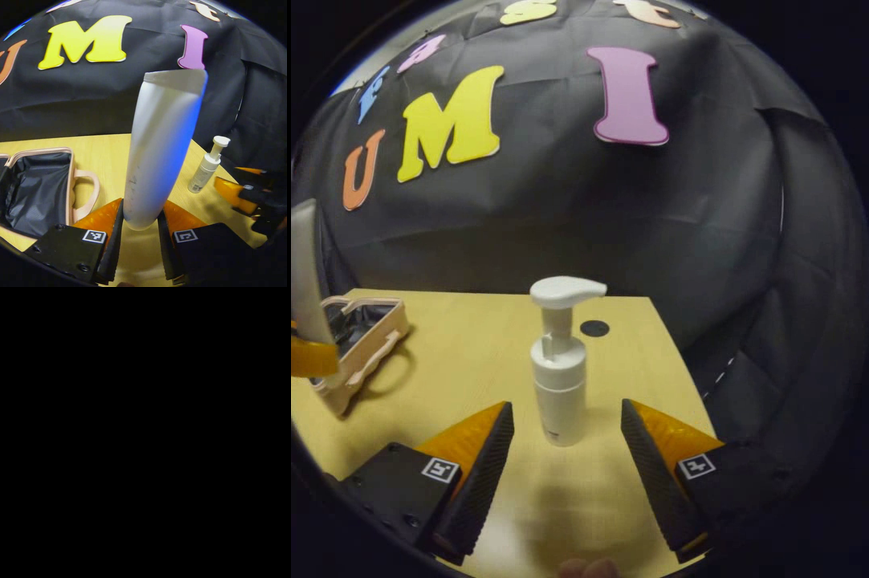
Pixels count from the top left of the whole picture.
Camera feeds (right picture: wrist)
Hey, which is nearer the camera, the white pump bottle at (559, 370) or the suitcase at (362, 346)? the white pump bottle
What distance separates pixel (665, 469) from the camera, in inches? 2.7 in
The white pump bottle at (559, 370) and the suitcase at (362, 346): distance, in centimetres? 37.6 cm
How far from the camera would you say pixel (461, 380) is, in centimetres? 37.1 cm
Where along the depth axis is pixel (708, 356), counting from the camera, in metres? 0.767 m
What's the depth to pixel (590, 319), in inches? 22.0 in
